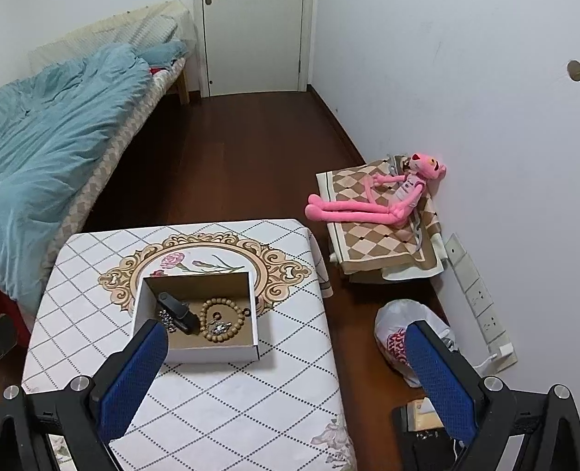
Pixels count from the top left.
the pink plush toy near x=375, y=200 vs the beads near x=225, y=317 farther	The pink plush toy.
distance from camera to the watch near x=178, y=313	15.4 inches.
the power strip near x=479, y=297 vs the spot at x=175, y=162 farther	The spot at x=175, y=162.
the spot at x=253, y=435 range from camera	12.6 inches.
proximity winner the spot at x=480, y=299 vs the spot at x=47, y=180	The spot at x=47, y=180.
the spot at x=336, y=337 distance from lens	34.5 inches.
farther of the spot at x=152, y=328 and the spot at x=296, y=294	The spot at x=296, y=294.
